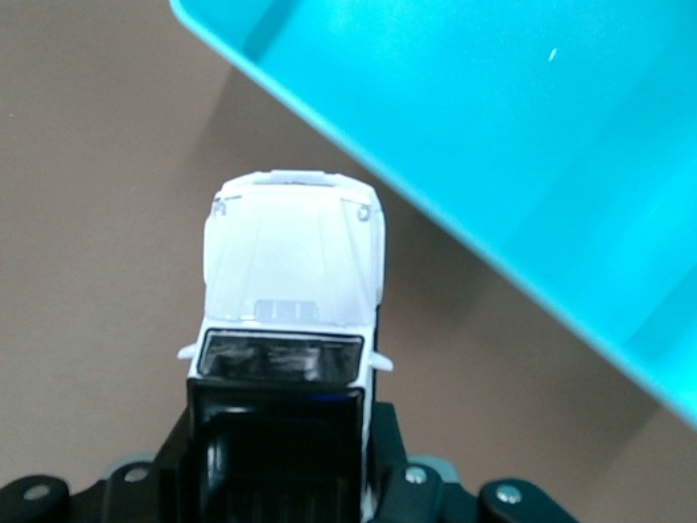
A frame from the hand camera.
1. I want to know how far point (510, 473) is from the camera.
Around 13.5 inches.
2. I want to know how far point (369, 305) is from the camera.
I'd say 5.6 inches.
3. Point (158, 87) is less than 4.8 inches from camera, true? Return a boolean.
false
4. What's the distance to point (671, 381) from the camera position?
Estimated at 11.7 inches.
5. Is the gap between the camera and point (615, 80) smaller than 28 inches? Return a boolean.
true
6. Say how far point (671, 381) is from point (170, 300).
11.5 inches or so.
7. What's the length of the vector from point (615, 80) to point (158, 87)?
My estimate is 10.5 inches.
